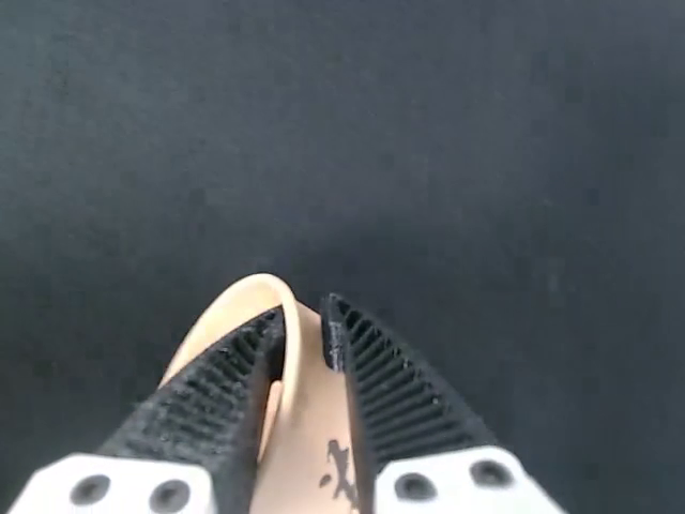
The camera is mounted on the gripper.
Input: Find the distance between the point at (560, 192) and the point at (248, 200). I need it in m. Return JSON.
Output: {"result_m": 0.114}
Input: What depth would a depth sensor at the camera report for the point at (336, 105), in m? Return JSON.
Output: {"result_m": 0.177}
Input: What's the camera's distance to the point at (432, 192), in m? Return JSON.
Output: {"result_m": 0.178}
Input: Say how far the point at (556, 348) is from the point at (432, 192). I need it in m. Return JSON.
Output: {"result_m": 0.073}
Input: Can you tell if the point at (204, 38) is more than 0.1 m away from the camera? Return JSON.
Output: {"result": true}
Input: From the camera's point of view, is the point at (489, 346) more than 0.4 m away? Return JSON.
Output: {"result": false}
